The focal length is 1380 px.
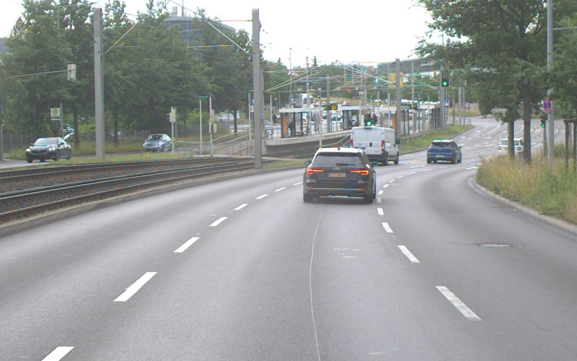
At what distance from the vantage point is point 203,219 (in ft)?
87.1

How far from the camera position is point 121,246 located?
64.9 ft

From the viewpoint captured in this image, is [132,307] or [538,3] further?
[538,3]

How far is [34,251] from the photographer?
18783 mm

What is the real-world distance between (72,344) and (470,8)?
37.6 metres

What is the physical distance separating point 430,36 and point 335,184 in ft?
49.8

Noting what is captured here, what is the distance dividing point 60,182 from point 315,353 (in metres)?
34.0

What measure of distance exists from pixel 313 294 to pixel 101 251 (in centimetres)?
554

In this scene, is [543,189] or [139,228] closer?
[139,228]

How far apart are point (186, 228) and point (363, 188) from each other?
10695 millimetres

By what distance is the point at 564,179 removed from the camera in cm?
3065

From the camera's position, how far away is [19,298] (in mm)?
13620

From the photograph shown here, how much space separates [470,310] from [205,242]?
870 cm

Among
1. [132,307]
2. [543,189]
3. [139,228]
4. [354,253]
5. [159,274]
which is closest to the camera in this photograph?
[132,307]

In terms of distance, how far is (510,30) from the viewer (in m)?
46.3

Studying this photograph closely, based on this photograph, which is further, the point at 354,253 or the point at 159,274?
the point at 354,253

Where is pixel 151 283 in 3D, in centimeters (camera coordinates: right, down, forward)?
(-148, 110, 1498)

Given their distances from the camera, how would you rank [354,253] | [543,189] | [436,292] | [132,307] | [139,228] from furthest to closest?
[543,189] → [139,228] → [354,253] → [436,292] → [132,307]

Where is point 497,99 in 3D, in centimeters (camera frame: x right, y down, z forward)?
(952, -368, 6296)

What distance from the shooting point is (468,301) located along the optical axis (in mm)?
13786

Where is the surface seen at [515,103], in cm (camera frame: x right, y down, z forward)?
(1047, -353, 6376)

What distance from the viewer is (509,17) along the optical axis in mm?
50097

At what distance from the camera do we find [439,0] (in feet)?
156
